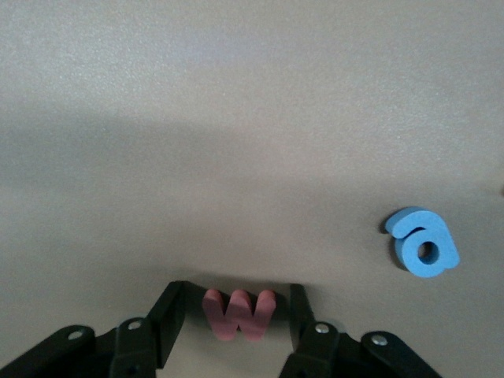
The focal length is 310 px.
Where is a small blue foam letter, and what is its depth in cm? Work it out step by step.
Position in the image: (415, 226)
Edge pixels: (407, 208), (437, 275)
Size in the image = sqrt((437 - 407)**2 + (275 - 208)**2) = 73 px
True size ~ 3.4 cm
Distance from the camera = focal length * true size / size in the image = 310 * 3.4 / 73 = 14.4 cm
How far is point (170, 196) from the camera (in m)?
0.145
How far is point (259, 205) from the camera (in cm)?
14.5
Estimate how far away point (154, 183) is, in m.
0.144
